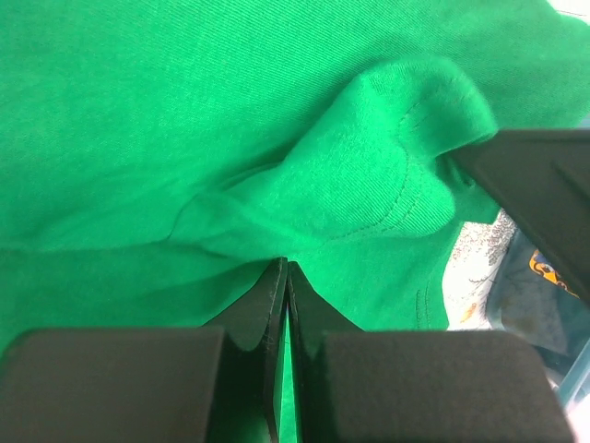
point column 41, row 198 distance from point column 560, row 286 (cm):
33
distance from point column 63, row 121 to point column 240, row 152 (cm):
5
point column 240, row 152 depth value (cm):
12
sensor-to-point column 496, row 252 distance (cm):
29
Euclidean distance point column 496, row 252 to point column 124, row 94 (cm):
29
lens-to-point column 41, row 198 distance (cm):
9
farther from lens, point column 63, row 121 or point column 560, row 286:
point column 560, row 286
